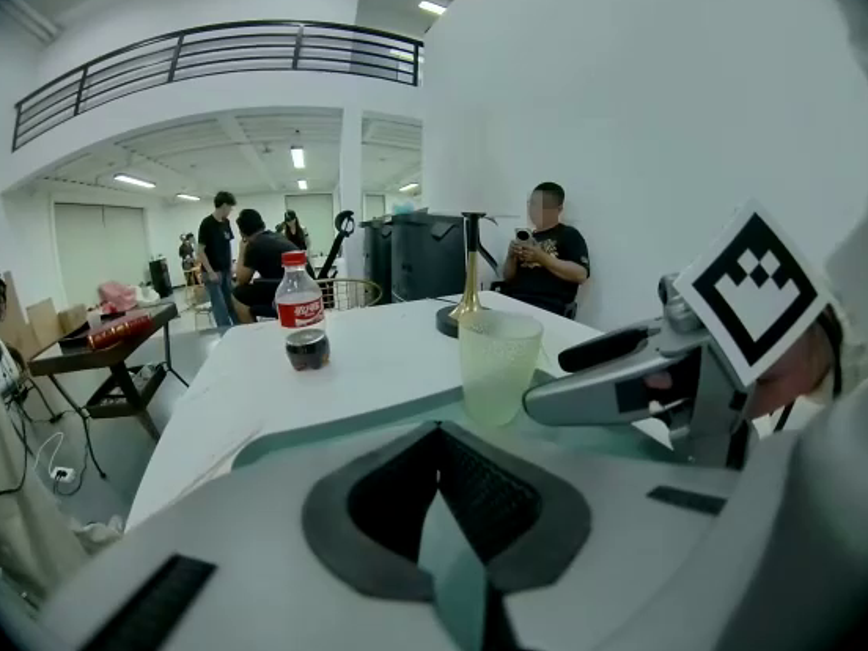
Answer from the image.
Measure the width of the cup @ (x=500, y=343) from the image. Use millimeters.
Around 65 mm, I'd say.
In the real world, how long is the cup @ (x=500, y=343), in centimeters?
11.4 cm or so.
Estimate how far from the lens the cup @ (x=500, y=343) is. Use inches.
The camera is 7.0 in from the cup @ (x=500, y=343).
